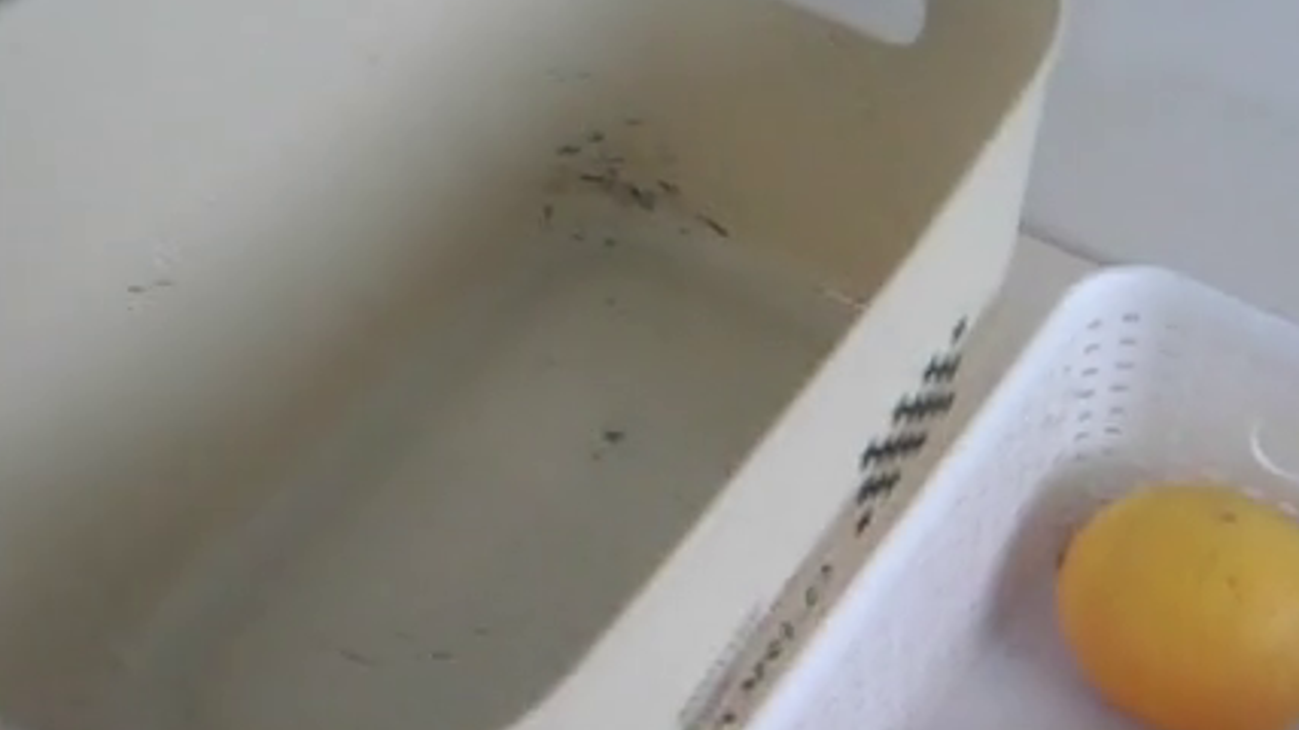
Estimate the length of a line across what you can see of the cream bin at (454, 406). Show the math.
Physical size: about 18.4 cm
Opposite edges: (4, 0), (829, 528)
Size in pixels = sqrt((829 - 4)^2 + (528 - 0)^2) = 979 px
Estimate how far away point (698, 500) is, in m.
0.390
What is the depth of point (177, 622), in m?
0.370
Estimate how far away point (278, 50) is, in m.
0.339
